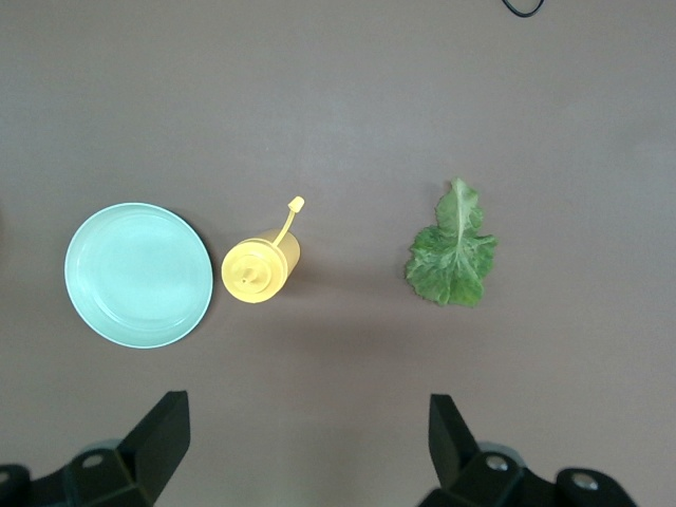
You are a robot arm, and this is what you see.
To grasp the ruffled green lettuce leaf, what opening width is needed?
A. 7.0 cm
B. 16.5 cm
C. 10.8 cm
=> C.
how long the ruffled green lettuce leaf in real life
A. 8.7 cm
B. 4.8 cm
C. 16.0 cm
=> C.
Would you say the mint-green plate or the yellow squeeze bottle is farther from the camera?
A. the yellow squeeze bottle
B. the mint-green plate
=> B.
